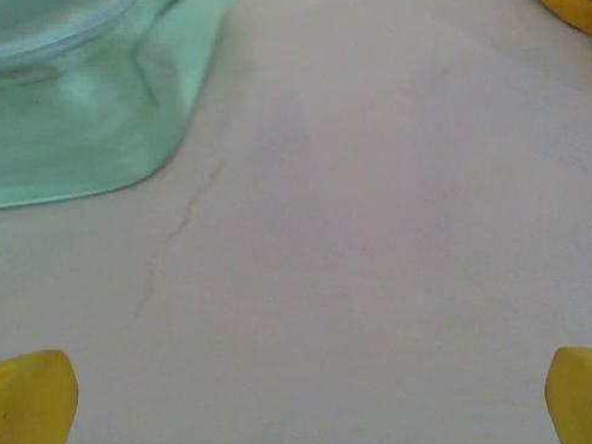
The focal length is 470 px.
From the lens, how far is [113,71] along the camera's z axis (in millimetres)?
223

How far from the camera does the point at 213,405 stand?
17.0 cm

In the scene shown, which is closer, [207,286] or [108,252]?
[207,286]

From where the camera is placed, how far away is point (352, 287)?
188mm

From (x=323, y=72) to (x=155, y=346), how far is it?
19.3 cm

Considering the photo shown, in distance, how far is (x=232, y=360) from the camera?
17.9 cm

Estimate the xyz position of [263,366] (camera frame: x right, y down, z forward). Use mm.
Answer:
(-12, 53, 175)

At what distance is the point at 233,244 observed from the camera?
0.22 metres

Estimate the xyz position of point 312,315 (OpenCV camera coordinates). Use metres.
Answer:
(0.006, 0.036, 0.184)

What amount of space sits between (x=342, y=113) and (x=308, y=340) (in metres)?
0.14

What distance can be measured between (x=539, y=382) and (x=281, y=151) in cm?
16.0

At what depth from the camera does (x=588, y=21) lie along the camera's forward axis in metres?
0.26

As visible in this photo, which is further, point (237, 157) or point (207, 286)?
point (237, 157)

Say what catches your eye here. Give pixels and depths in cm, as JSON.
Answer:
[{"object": "pale green lidded box", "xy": [37, 91], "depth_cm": 21.3}]

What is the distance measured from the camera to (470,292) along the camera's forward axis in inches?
6.90

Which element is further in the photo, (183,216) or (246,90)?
(246,90)

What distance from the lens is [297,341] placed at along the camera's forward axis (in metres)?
0.18

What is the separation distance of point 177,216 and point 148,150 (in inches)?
1.72
